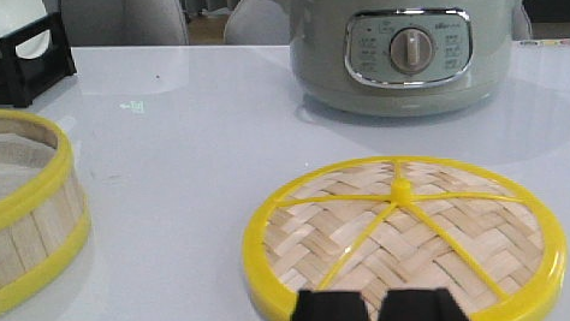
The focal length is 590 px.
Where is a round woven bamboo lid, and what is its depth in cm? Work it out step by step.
Pixel: (373, 226)
Edge pixels: (245, 233), (564, 261)
Apparent span = √((564 - 245)² + (261 - 233)²) = 320 px
Actual span ≈ 21.3 cm
Distance = focal length · actual span / apparent span = 590 · 21.3 / 320 = 39.3 cm
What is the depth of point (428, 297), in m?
0.11
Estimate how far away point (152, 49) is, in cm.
86.1
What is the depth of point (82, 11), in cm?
98.8
